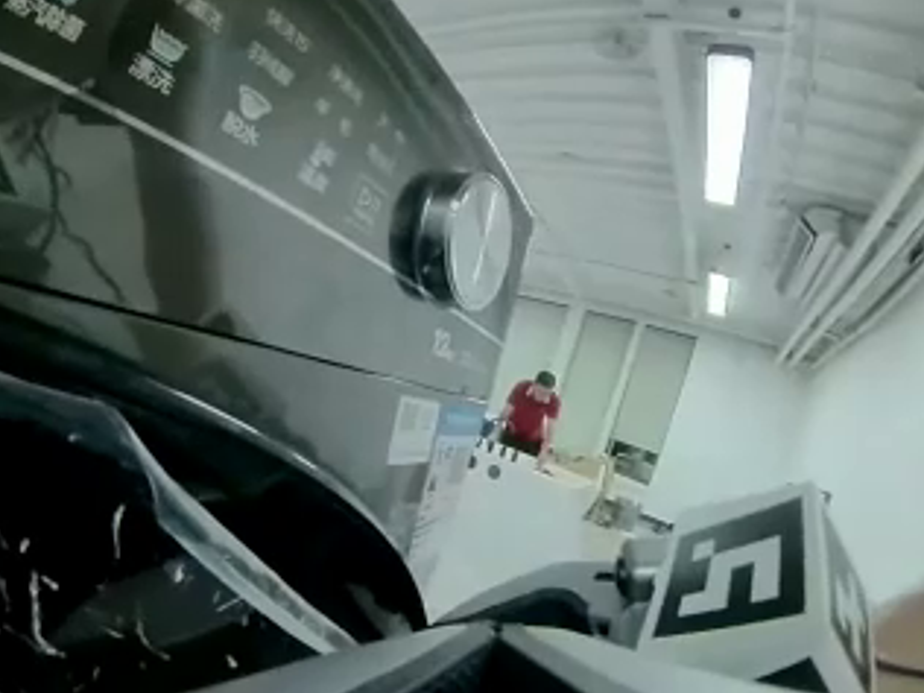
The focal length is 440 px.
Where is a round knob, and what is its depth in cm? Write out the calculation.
Pixel: (463, 244)
Edge pixels: (464, 176), (464, 308)
Span in the image = 308 − 176 = 132 px
True span ≈ 5.8 cm
Depth = focal length × true span / span in the image = 440 × 5.8 / 132 = 19.3 cm
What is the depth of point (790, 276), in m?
3.136
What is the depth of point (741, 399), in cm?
472.6
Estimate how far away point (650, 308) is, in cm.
523.2
